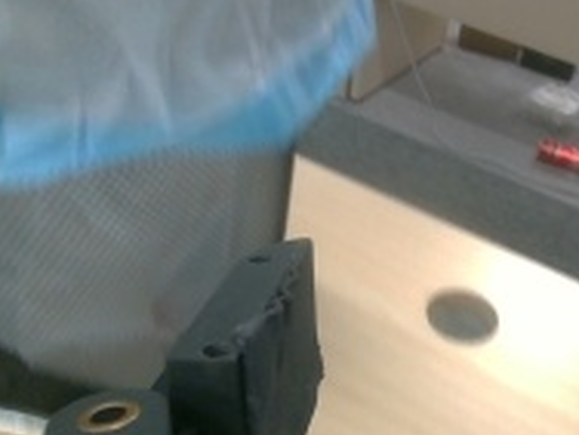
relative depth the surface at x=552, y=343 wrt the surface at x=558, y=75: -62.1 in.
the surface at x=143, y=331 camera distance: 13.5 in.
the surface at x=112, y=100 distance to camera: 8.9 in.
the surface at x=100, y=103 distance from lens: 8.9 in.
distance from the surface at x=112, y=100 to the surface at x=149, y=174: 2.5 in.
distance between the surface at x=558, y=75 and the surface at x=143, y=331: 76.8 in.
